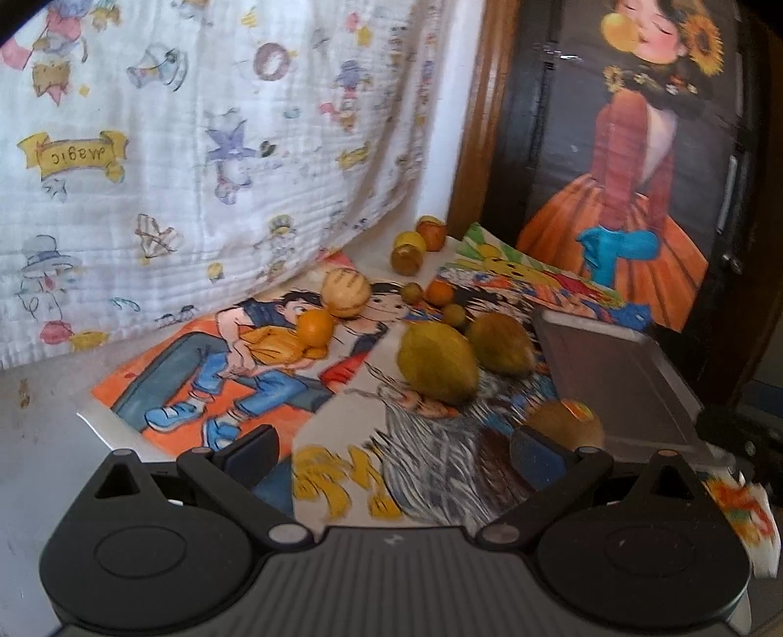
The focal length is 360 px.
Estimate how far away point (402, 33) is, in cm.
33.9
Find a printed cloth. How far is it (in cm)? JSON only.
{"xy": [191, 151], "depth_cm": 19.0}
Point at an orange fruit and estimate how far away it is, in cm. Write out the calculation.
Pixel: (316, 324)
Endpoints: (315, 308), (315, 347)
Span in pixels = 347 − 308 = 39 px
True span ≈ 3.3 cm
Distance from the camera = focal length × true span ÷ span in pixels = 360 × 3.3 ÷ 39 = 30.5 cm
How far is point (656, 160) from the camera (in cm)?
70.5
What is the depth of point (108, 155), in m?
0.136
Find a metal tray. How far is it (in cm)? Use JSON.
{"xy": [615, 370], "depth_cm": 37.6}
